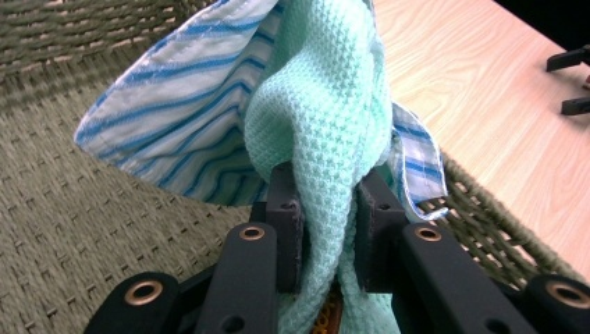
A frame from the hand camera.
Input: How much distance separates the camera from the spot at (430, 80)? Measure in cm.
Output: Somewhere near 38.2 cm.
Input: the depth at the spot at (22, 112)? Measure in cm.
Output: Roughly 23.2 cm.
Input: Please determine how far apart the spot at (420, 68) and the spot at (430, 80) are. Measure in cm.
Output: 2.1 cm
